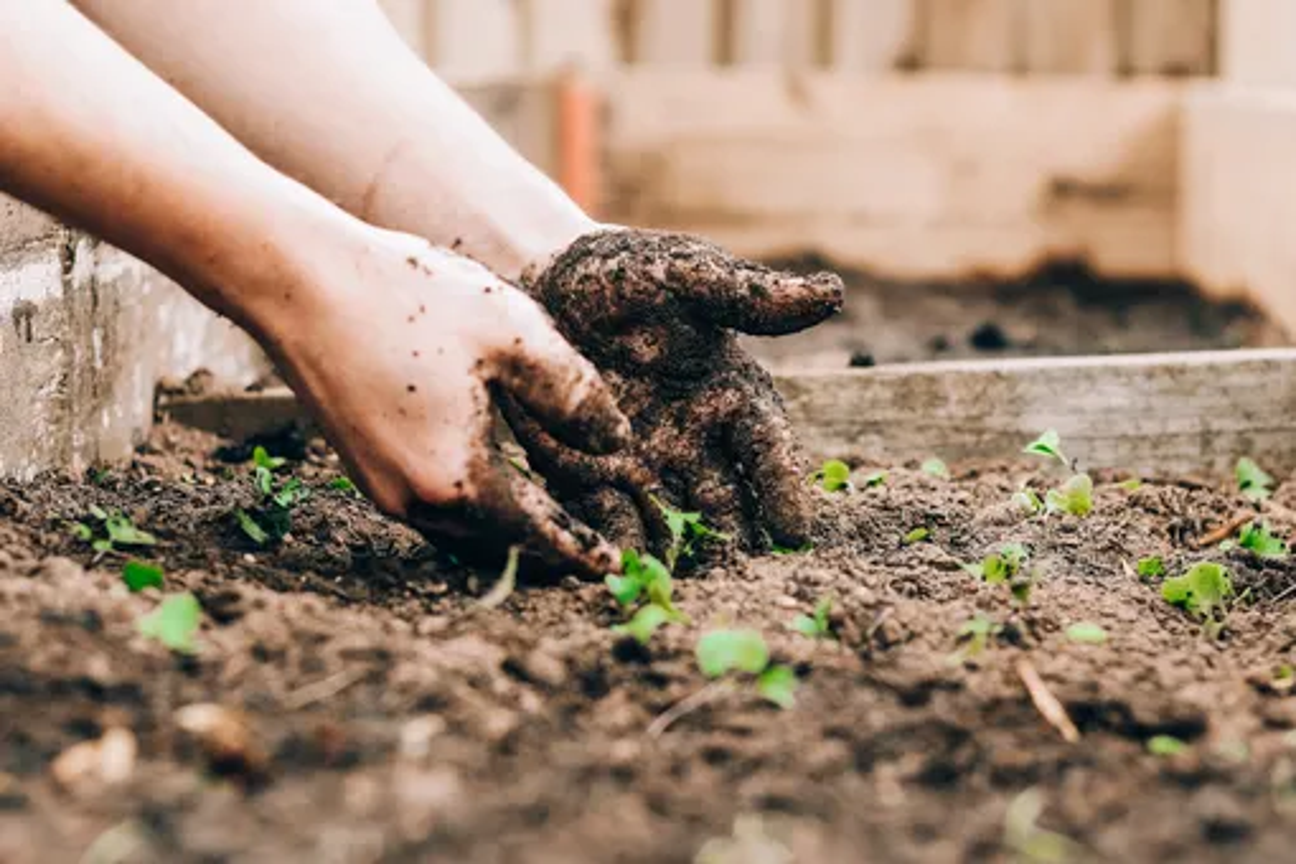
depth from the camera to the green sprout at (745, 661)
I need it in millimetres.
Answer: ~1073 millimetres
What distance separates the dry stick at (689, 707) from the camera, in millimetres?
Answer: ~1071 millimetres
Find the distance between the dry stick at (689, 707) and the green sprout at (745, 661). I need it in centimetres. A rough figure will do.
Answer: ~3 centimetres
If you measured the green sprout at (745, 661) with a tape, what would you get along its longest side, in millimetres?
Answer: ~45 millimetres
